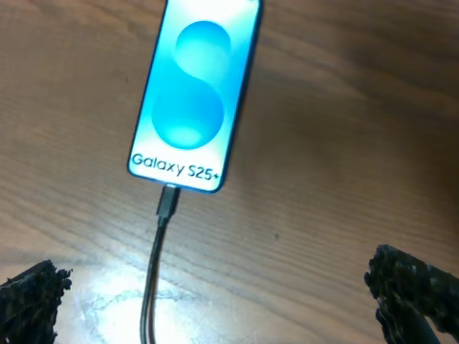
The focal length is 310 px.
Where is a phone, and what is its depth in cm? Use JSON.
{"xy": [208, 33], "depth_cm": 23.9}
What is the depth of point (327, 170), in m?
0.232
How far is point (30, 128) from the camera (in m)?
0.257
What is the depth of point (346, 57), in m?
0.238
